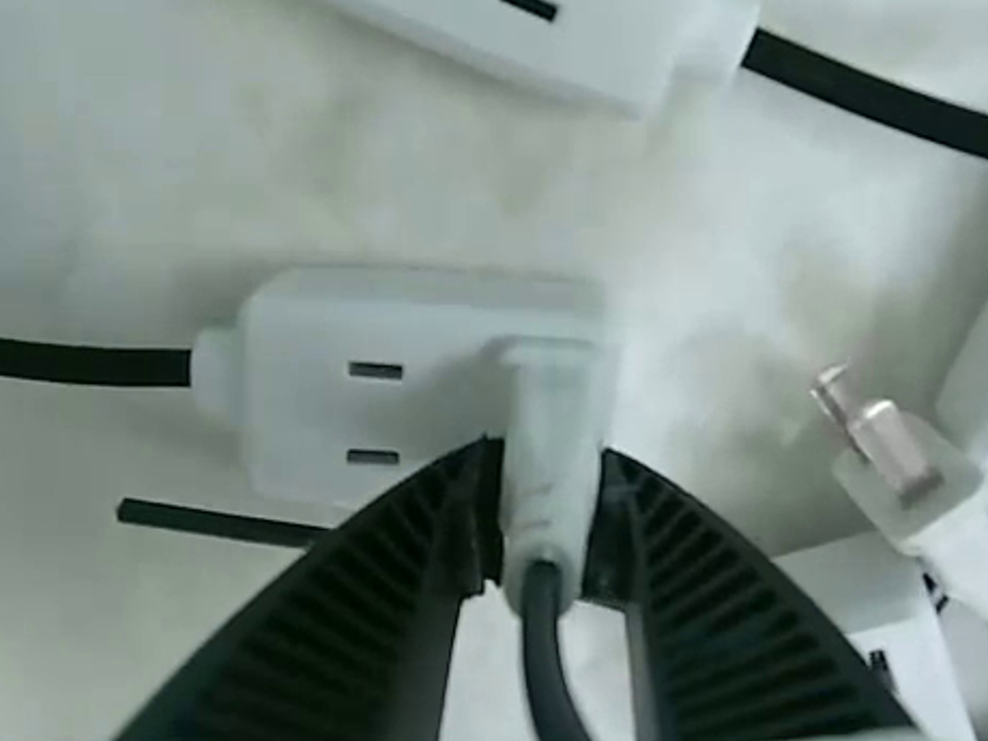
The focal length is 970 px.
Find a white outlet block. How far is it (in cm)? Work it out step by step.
Position in the image: (351, 376)
Edge pixels: (239, 429), (544, 281)
Apparent span = √((544 − 239)² + (429 − 281)²) = 339 px
Physical span ≈ 4.3 cm
Distance = focal length × physical span / apparent span = 970 × 4.3 / 339 = 12.3 cm
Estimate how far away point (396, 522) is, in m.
0.110
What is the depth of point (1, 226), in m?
0.119
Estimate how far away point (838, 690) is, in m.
0.088
